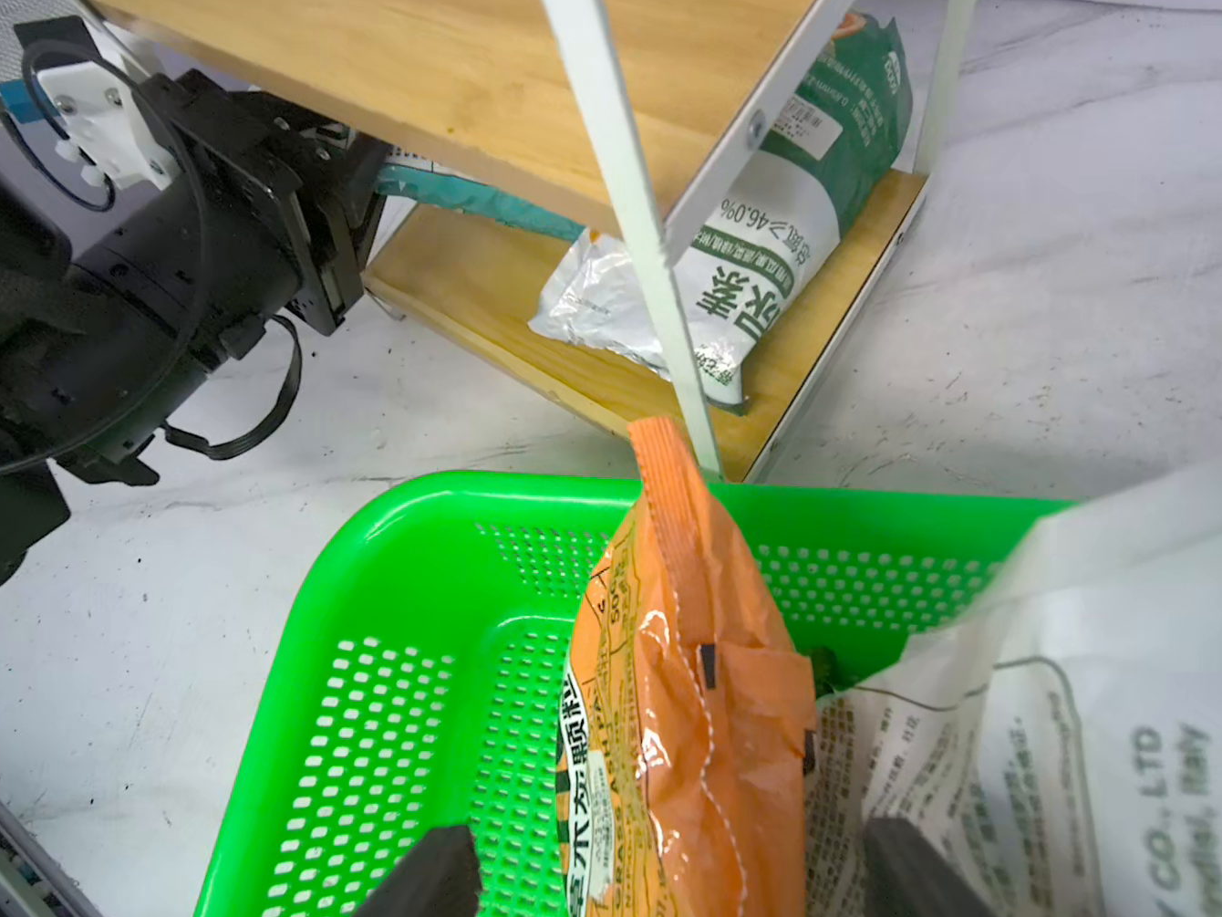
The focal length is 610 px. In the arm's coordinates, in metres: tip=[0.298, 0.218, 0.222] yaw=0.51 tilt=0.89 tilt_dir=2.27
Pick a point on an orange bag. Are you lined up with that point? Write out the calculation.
Orange bag: at (677, 729)
Spot straight below the gripper: (707, 837)
Offset right in the image: about -0.007 m
Offset up in the image: about 0.021 m
Image right, in the arm's axes = (cos(yaw), sin(yaw)) = (cos(0.51), sin(0.51)) = (0.873, 0.488)
Image up, in the arm's axes = (-sin(yaw), cos(yaw)) = (-0.488, 0.873)
Move = offset right * image right + offset up * image up = -0.007 * (0.873, 0.488) + 0.021 * (-0.488, 0.873) = (-0.016, 0.015) m
Goal = tip + move = (0.298, 0.218) + (-0.016, 0.015) = (0.282, 0.233) m
Distance to move = sqrt((-0.016)^2 + 0.015^2) = 0.022 m
Lined up (within 0.02 m)? 0.022 >= 0.02, so no
